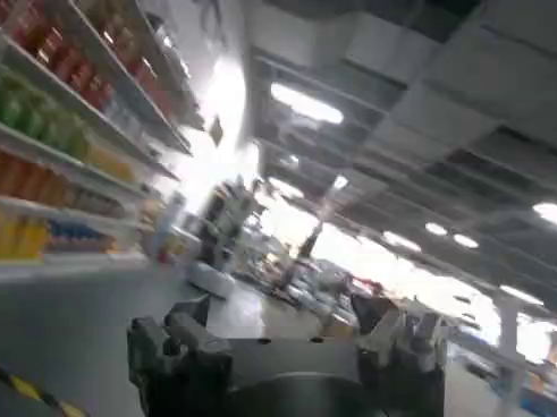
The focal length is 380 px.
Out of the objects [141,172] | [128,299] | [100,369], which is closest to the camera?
[100,369]

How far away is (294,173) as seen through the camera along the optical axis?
914.4 cm

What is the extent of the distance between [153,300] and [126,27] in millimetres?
1983

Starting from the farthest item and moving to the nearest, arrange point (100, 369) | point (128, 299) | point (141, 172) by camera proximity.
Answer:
point (141, 172) > point (128, 299) > point (100, 369)

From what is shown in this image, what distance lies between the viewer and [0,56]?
148.8cm

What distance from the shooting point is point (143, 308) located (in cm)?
263.2

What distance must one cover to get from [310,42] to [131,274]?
3.652m

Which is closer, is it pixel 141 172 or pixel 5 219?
pixel 5 219

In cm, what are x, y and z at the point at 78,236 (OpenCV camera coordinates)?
(-149.4, 20.8, 274.1)

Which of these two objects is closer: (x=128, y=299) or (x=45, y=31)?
(x=45, y=31)

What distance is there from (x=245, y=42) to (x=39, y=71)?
455.5 centimetres

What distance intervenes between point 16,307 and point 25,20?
124.7 centimetres

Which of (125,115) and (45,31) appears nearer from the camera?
(45,31)

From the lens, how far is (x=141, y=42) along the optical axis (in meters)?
2.498

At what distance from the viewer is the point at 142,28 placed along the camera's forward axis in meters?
2.316

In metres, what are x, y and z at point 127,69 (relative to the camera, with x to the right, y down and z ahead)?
(-0.948, -0.868, 2.327)

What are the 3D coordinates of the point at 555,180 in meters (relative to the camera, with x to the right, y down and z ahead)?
(3.946, -0.394, 5.451)

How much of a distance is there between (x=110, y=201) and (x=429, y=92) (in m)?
3.754

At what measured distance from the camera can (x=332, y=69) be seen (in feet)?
19.717

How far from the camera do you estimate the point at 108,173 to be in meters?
2.745

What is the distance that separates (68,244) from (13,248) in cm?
64.7

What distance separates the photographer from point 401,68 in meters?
5.224

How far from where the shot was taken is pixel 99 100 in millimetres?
2168
